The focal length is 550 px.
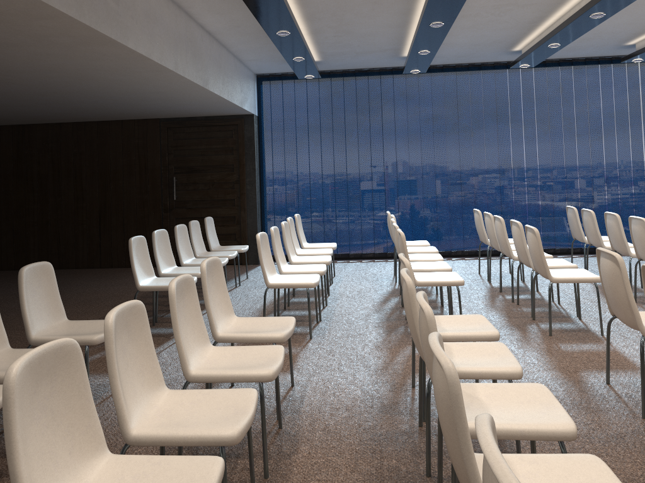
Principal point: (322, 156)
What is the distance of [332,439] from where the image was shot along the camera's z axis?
9.60ft

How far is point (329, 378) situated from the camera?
380 centimetres

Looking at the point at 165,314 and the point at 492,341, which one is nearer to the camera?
the point at 492,341

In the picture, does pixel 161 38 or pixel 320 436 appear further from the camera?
pixel 161 38

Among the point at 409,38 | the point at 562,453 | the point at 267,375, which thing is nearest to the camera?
the point at 562,453

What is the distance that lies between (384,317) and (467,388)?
3.07 metres

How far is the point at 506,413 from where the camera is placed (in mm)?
2135

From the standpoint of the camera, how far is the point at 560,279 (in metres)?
4.64

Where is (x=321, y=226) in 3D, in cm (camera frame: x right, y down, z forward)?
(-2, 115, 913)

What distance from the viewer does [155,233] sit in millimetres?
5671

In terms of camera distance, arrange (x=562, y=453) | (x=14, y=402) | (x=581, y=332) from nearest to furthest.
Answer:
(x=14, y=402) → (x=562, y=453) → (x=581, y=332)

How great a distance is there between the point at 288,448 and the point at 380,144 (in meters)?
6.57

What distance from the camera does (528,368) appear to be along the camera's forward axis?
3.86 meters

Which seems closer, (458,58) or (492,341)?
(492,341)

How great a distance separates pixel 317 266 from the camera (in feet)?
18.8

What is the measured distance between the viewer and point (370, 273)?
306 inches

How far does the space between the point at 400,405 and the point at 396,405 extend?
0.02 metres

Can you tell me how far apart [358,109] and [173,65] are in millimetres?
4314

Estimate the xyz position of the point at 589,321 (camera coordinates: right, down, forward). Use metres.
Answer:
(2.41, 1.49, 4.98)

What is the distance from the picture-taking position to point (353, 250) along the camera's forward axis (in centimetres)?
905

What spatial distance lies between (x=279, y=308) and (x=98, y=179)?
15.8 feet

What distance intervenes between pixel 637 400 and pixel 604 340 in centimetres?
122

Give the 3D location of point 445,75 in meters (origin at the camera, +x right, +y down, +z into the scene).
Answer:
(2.01, -1.32, 9.01)
